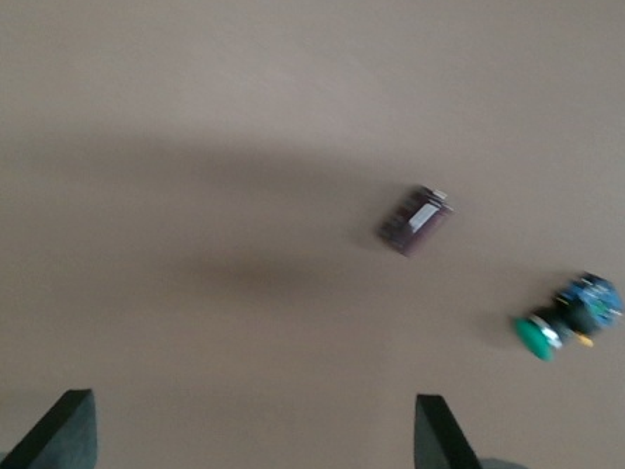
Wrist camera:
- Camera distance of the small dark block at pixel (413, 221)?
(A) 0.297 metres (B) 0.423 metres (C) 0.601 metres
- B
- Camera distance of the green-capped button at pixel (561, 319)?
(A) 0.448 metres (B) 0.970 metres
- A
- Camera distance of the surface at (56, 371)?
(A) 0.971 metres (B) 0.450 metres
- B
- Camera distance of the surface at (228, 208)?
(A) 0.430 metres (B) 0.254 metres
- A
